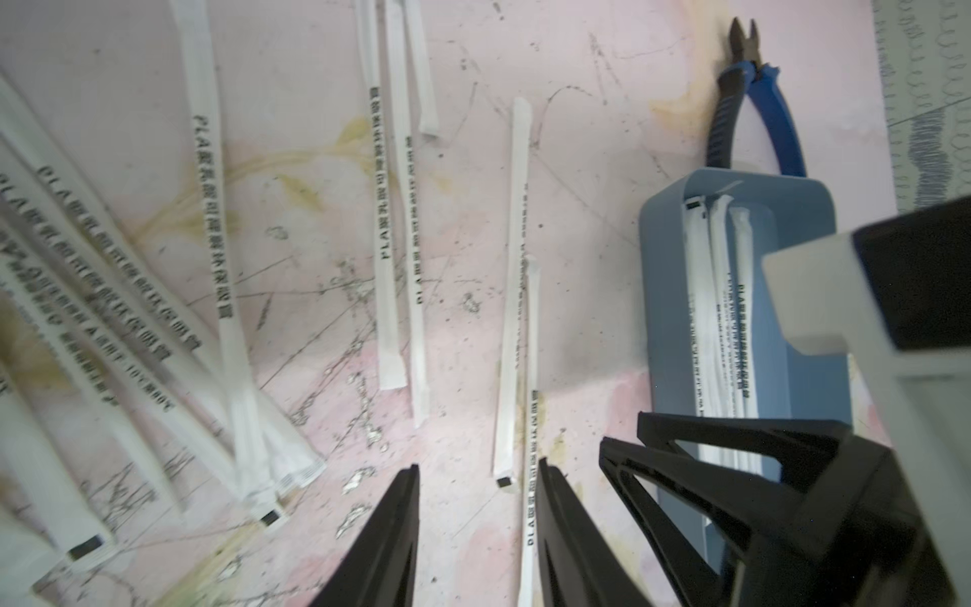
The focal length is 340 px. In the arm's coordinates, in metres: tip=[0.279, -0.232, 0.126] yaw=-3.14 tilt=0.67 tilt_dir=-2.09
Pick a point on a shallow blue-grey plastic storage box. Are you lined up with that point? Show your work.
Shallow blue-grey plastic storage box: at (800, 384)
Spot straight below the gripper: (410, 409)
Gap right in the image ≈ 0.358 m
Gap up in the image ≈ -0.005 m, ignoring height (the point only appears above the landing spot because of the viewpoint)
Image right, in the arm's axes = (cos(yaw), sin(yaw)) = (cos(-3.14), sin(-3.14)) = (-1.000, -0.002)
Image up, in the arm's axes = (-sin(yaw), cos(yaw)) = (0.002, -1.000)
Move = gap right × image right + gap up × image up = 0.358 × (-1.000, -0.002) + (-0.005) × (0.002, -1.000) = (-0.358, 0.004) m
Target = tip + move = (0.279, -0.232) + (-0.358, 0.004) = (-0.079, -0.228) m
Length of the move = √((-0.358)² + 0.004²) = 0.358 m
Lined up (within 0.02 m)? 0.358 ≥ 0.02, so no
